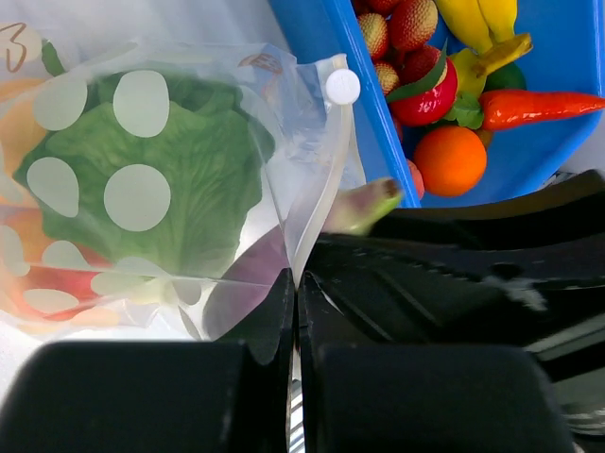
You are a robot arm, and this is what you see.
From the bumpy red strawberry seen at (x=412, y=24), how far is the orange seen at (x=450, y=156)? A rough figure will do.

Approximately 0.14 metres

